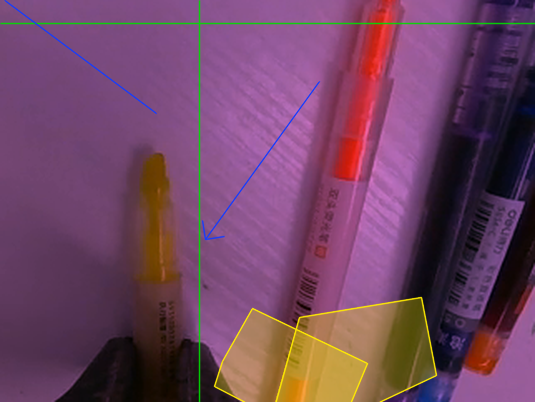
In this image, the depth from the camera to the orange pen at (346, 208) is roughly 14.1 centimeters.
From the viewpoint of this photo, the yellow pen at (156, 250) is 13.2 centimeters away.
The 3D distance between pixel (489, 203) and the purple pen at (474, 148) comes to 1.5 centimeters.
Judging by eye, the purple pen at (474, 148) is 14.7 centimeters from the camera.
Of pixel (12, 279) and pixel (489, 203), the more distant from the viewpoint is pixel (489, 203).
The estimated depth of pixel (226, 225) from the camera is 14.2 centimeters.
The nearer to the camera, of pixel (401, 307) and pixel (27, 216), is pixel (27, 216).
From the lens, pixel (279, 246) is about 14.7 centimeters away.
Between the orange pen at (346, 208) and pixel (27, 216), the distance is 6.6 centimeters.
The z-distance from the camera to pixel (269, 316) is 15.2 centimeters.
